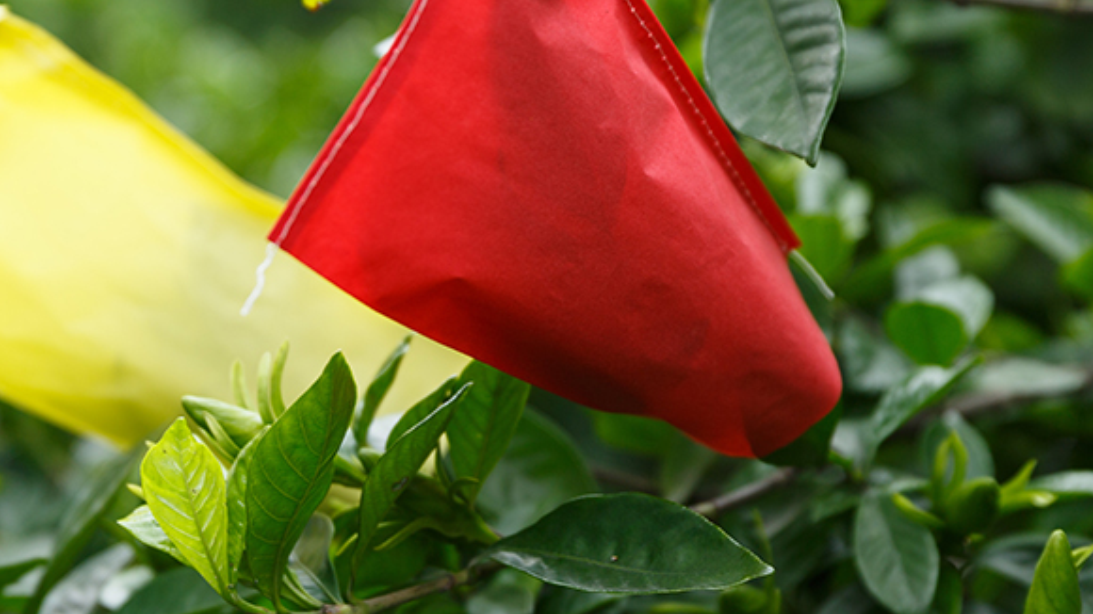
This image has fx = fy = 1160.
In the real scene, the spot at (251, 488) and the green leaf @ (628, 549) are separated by 0.11 m, point to point.
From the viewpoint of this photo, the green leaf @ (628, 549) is 0.32 m away.
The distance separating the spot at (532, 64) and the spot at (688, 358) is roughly 0.09 m.
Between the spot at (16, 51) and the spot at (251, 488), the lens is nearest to the spot at (251, 488).
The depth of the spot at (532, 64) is 0.31 m.
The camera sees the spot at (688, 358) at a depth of 0.32 m.
